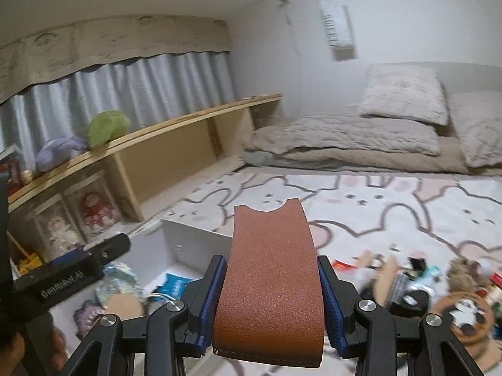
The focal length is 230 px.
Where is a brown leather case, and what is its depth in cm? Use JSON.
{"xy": [269, 314], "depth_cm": 8.3}
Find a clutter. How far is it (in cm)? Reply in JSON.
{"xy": [111, 125], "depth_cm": 53.9}
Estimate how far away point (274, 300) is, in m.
0.088
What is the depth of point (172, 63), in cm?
102.5
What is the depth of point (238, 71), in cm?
138.2
